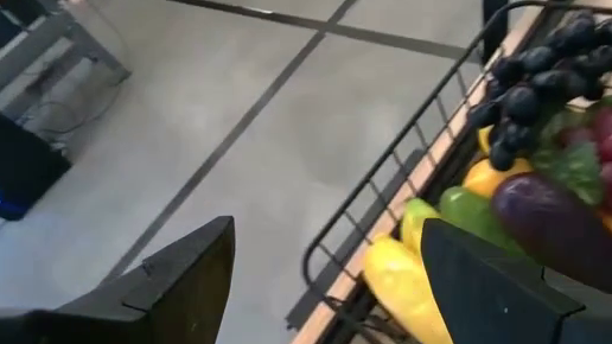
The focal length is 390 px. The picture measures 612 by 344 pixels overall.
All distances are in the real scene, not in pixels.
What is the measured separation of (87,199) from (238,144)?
939 millimetres

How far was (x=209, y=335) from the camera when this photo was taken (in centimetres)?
8.5

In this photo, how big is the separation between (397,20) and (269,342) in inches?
59.83

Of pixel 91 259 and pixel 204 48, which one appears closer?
pixel 91 259

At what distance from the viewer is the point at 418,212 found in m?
0.274

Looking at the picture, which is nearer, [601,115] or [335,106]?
[601,115]

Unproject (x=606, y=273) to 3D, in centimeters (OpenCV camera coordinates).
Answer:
(15.5, 5.2, 19.8)

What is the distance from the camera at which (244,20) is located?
240.3 centimetres

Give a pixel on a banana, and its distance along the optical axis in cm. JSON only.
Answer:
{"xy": [406, 291], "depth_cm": 21.3}

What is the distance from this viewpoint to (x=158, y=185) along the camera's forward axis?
1872 mm

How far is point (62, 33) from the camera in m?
2.348

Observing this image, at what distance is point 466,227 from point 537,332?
0.627ft

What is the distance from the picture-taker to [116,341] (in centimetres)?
4.8

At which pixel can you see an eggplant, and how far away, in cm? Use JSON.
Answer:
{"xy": [572, 220], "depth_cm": 19.7}

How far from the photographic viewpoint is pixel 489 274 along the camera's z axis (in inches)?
3.01

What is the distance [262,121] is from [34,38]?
1.554 metres

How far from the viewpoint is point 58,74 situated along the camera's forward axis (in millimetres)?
2624

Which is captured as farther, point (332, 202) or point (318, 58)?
point (318, 58)

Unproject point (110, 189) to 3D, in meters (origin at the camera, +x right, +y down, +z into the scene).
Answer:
(-1.029, 0.090, 2.004)
